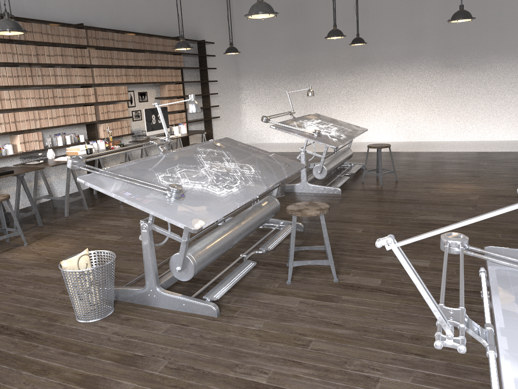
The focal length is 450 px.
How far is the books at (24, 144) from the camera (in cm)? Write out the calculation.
Edge pixels: (21, 134), (24, 152)
Real size ≈ 22.7 cm
Size in the image = √((24 - 21)² + (152 - 134)²) = 18 px
Distance = focal length · real size / size in the image = 450 · 22.7 / 18 = 567.5 cm
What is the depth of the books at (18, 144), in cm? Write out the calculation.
Edge pixels: (16, 134), (18, 153)
Real size ≈ 23.0 cm
Size in the image = √((18 - 16)² + (153 - 134)²) = 19 px
Distance = focal length · real size / size in the image = 450 · 23.0 / 19 = 544.7 cm
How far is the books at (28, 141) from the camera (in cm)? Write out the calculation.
Edge pixels: (26, 133), (28, 151)
Real size ≈ 22.9 cm
Size in the image = √((28 - 26)² + (151 - 133)²) = 18 px
Distance = focal length · real size / size in the image = 450 · 22.9 / 18 = 572.5 cm
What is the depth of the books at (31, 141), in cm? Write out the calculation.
Edge pixels: (30, 132), (33, 150)
Real size ≈ 22.9 cm
Size in the image = √((33 - 30)² + (150 - 132)²) = 18 px
Distance = focal length · real size / size in the image = 450 · 22.9 / 18 = 572.5 cm
